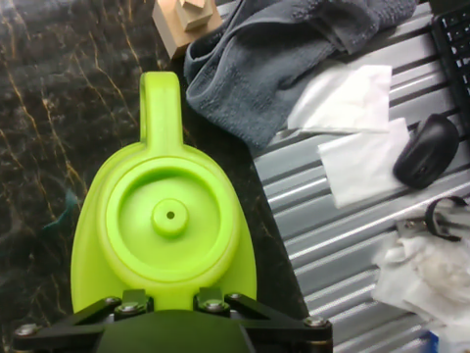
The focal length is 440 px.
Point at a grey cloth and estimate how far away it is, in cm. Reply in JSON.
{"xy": [285, 59], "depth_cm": 53.2}
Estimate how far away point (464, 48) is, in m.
0.596
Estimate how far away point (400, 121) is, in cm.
60.5
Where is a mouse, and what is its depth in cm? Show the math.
Location: (422, 152)
Edges: (412, 187), (444, 115)
Apparent size = √((444 − 412)² + (187 − 115)²) = 79 px
Physical size ≈ 10.4 cm
Distance = focal length × physical size ÷ apparent size = 440 × 10.4 ÷ 79 = 57.9 cm
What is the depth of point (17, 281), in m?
0.528
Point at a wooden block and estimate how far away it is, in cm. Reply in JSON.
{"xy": [187, 20], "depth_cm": 47.1}
